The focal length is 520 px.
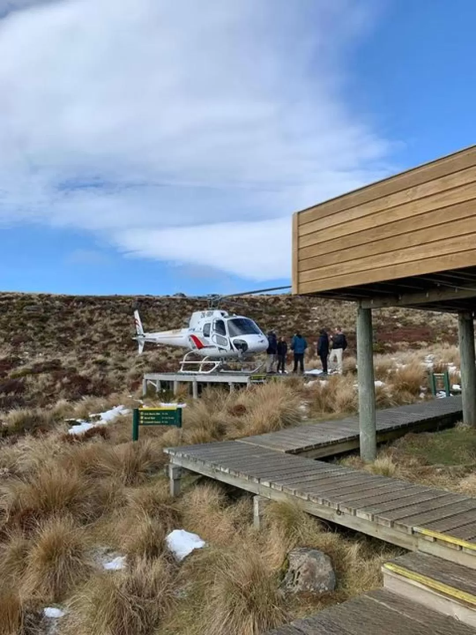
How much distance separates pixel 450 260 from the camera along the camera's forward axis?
510cm

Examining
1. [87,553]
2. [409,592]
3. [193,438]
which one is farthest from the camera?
[193,438]

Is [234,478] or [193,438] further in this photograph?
[193,438]

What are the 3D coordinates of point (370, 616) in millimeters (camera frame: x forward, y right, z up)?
(3314, 841, -1902)

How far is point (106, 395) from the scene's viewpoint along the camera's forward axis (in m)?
19.1

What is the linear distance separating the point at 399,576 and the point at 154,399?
13190 mm

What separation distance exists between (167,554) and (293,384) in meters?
8.54

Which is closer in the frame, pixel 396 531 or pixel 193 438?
pixel 396 531

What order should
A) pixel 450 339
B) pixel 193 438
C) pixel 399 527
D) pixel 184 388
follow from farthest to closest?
1. pixel 450 339
2. pixel 184 388
3. pixel 193 438
4. pixel 399 527

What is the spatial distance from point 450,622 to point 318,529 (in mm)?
1970

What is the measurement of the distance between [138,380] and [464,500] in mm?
18357

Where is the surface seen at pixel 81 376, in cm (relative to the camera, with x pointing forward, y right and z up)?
(2247, -675, -256)

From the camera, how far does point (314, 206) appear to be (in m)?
7.00

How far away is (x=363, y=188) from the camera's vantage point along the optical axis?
6230 mm

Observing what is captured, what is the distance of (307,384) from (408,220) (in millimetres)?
8585

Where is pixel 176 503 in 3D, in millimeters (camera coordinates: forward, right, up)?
(6723, -800, -2400)

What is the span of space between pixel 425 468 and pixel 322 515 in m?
2.53

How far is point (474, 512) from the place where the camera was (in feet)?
14.9

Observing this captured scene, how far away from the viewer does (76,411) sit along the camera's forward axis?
49.4 feet

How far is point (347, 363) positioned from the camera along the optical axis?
17.8 metres

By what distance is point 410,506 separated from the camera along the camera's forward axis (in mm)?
4734

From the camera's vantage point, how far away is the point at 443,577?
3.54 m

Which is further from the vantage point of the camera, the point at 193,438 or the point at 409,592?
the point at 193,438
